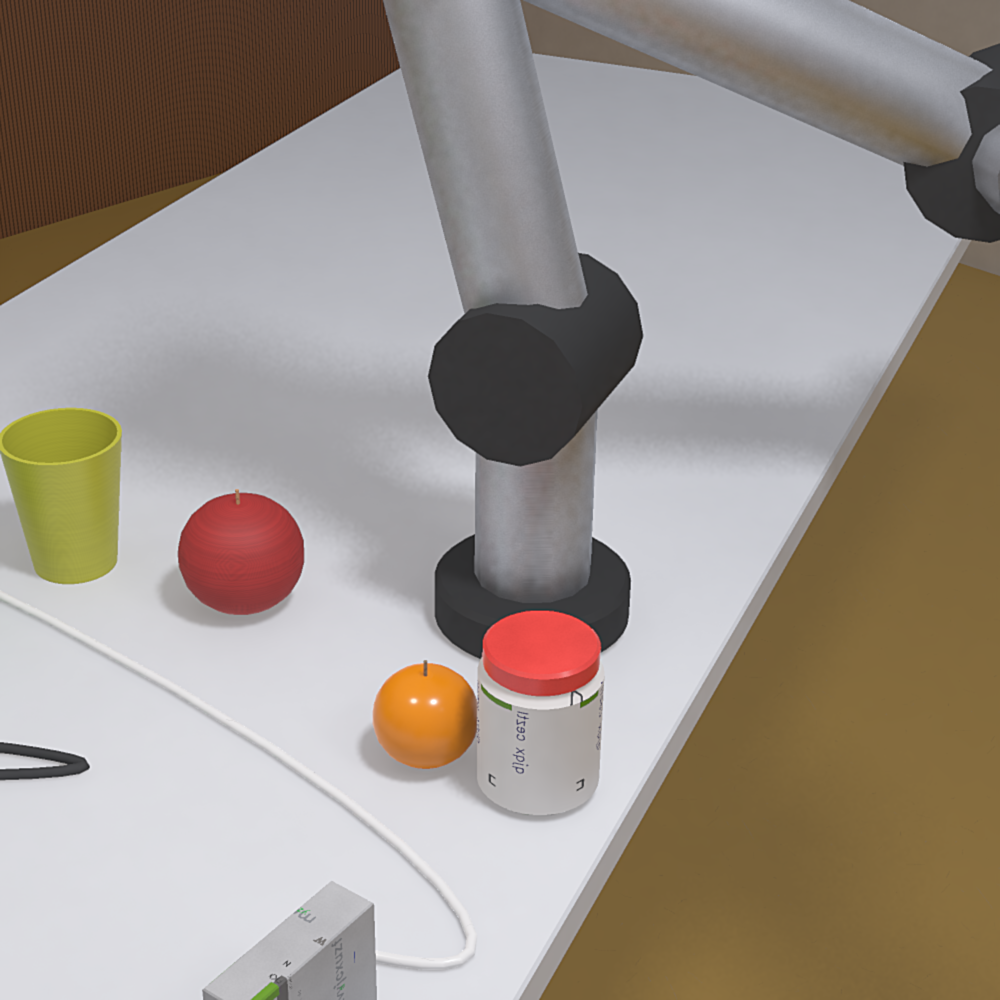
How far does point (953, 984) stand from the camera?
2127 millimetres

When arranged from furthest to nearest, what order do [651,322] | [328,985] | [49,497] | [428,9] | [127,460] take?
[651,322]
[127,460]
[49,497]
[428,9]
[328,985]

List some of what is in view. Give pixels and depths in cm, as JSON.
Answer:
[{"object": "cup", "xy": [68, 492], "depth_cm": 117.7}]

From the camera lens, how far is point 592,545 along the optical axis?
3.961ft

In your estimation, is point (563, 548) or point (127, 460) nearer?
point (563, 548)

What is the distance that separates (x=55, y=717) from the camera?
1094 mm

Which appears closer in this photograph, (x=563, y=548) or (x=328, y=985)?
(x=328, y=985)

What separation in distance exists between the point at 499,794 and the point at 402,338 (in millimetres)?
640

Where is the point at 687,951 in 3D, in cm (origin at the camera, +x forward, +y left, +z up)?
(216.9, -22.7, -54.6)

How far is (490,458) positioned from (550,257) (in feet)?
0.42

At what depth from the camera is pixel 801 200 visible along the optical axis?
1873mm

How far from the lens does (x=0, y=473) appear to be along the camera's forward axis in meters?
1.35

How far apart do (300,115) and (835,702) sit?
2.58m

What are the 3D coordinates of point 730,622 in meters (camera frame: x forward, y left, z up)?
(1.192, -0.153, -0.081)

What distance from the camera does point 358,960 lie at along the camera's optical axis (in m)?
0.86

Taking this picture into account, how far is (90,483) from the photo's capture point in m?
1.18

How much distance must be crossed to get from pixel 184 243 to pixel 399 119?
430 mm

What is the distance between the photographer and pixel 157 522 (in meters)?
1.29
